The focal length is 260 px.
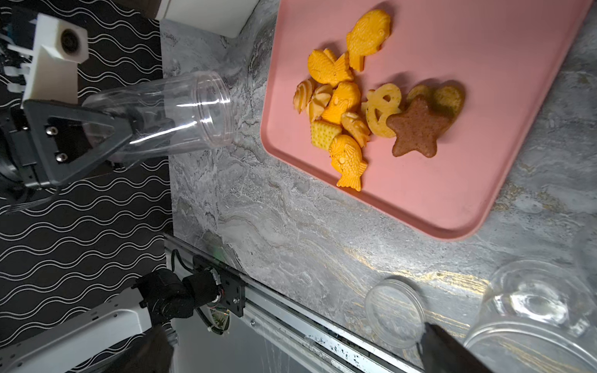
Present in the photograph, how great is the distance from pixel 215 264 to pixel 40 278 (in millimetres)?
406

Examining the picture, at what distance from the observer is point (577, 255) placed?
0.619 feet

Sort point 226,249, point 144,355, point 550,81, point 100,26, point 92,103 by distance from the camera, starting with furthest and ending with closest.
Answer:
point 100,26 > point 226,249 > point 92,103 > point 550,81 > point 144,355

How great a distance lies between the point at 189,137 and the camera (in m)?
0.249

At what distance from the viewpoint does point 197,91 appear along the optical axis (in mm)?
240

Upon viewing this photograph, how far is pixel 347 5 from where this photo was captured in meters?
0.298

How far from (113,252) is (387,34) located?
0.773 meters

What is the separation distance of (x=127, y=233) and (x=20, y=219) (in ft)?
0.671

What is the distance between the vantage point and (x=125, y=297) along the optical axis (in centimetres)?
43.4

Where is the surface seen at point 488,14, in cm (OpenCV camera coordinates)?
(15.4, -13.0, 21.3)

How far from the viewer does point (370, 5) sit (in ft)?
0.918

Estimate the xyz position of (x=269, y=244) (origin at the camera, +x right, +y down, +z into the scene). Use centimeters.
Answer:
(-4.9, 9.2, 43.4)

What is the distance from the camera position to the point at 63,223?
602 millimetres

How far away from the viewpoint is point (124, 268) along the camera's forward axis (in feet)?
2.285

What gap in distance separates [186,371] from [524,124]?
2.964 feet

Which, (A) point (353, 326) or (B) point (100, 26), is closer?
(A) point (353, 326)

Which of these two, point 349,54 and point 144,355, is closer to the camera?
point 144,355

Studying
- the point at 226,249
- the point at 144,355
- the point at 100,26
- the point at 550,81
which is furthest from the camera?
the point at 100,26

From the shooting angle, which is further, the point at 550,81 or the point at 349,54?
the point at 349,54

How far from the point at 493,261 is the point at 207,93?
292 mm

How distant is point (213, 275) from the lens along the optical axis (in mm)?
540

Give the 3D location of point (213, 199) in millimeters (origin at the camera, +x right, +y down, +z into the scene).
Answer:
(-182, 26, 551)

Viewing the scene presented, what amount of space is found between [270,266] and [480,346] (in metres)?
0.299
